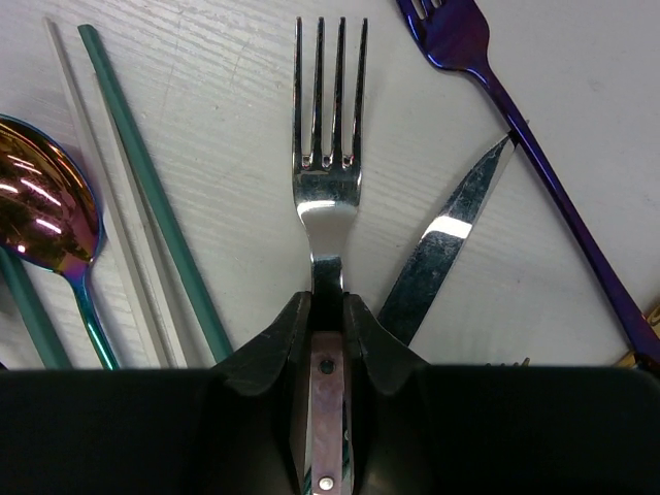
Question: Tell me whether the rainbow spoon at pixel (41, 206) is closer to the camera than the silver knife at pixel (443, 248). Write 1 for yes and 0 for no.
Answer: 1

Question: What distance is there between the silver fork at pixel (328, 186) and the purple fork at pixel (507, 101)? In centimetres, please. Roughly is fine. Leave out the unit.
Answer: 7

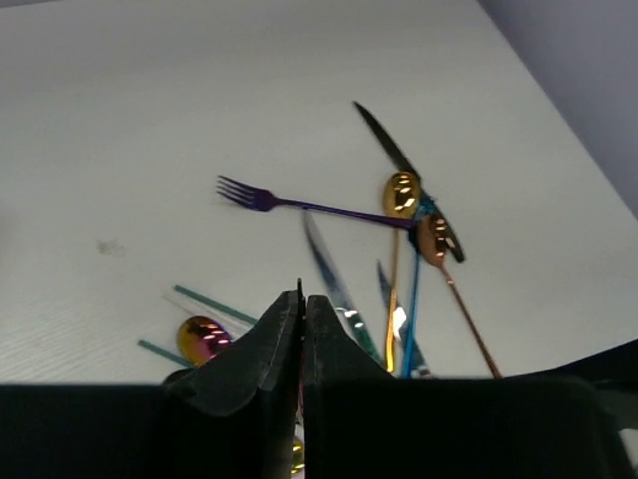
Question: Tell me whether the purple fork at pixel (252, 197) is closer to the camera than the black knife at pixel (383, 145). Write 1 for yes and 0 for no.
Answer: 1

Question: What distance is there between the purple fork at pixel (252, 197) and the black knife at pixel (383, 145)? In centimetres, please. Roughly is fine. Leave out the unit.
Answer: 17

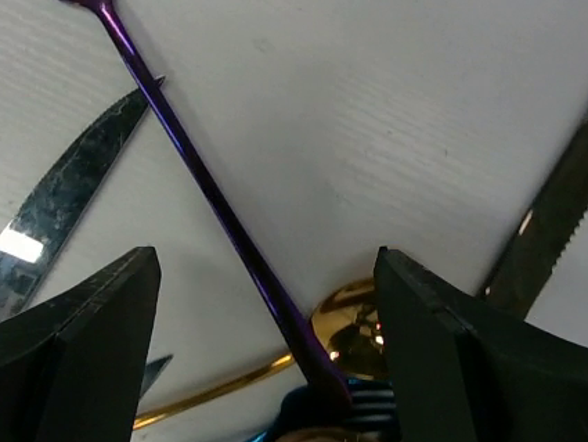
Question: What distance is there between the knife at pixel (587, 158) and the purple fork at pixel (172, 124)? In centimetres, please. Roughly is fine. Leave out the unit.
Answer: 13

